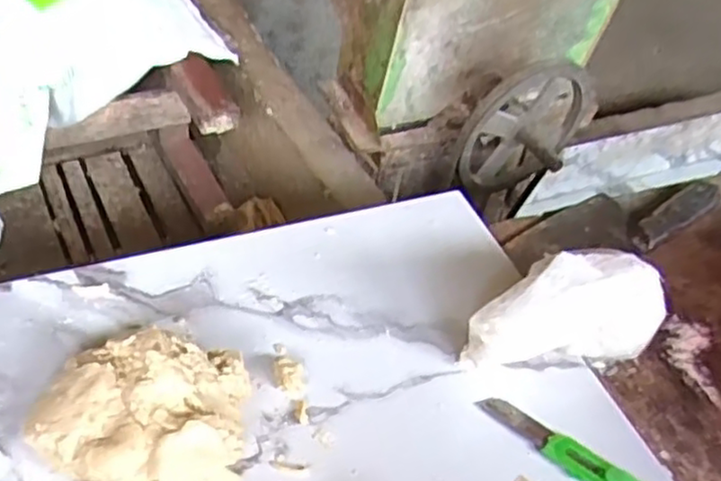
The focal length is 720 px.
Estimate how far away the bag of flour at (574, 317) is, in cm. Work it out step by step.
Endpoints: (469, 318), (666, 314)
Physical size ≈ 14.2 cm
Apparent size = √((666 − 469)² + (318 − 314)²) = 197 px
Depth = focal length × physical size / apparent size = 720 × 14.2 / 197 = 51.9 cm
